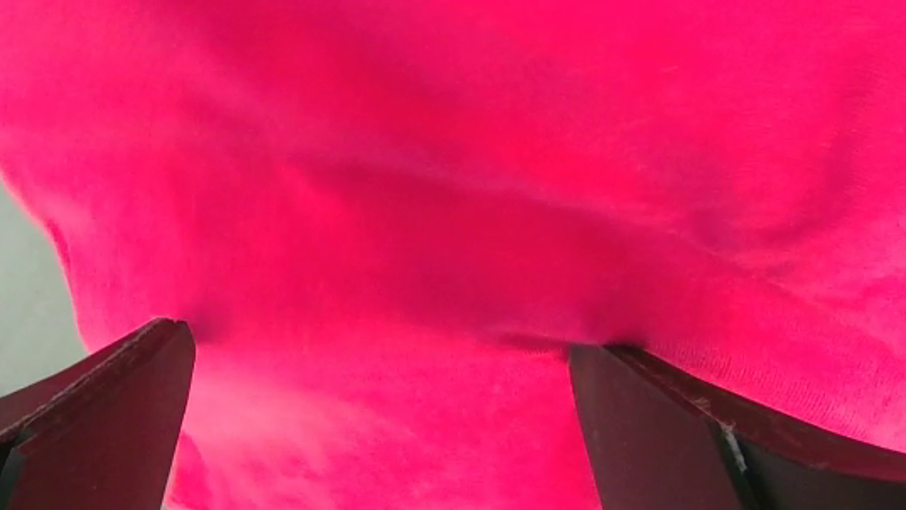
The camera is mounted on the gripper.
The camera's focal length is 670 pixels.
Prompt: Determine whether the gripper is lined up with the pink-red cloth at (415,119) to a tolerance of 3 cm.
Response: No.

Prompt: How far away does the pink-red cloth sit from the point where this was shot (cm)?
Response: The pink-red cloth sits about 12.9 cm away.

